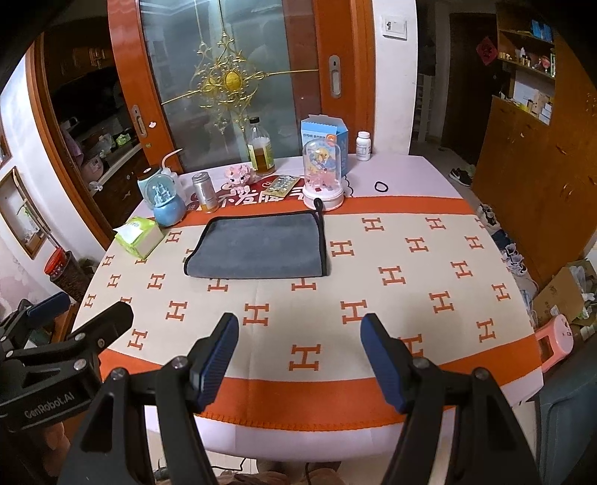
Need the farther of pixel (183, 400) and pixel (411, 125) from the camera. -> pixel (411, 125)
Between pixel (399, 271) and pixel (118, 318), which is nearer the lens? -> pixel (118, 318)
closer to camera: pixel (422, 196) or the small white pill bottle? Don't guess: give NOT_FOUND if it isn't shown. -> pixel (422, 196)
